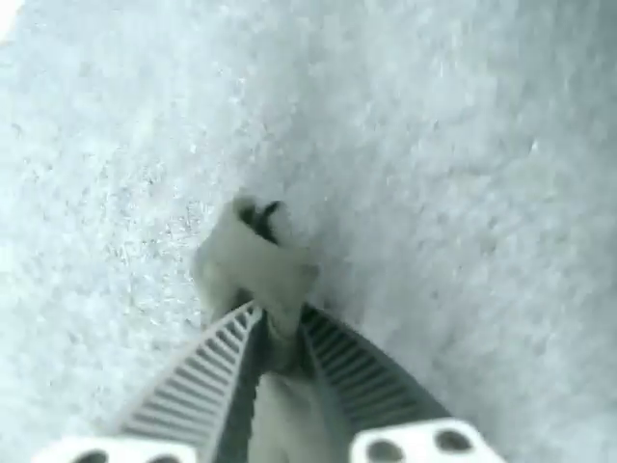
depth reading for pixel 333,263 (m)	0.266
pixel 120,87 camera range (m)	0.265
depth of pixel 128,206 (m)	0.276
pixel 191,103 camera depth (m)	0.262
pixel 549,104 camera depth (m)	0.237
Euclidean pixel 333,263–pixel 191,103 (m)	0.128
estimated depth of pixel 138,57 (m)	0.262
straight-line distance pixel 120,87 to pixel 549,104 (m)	0.245
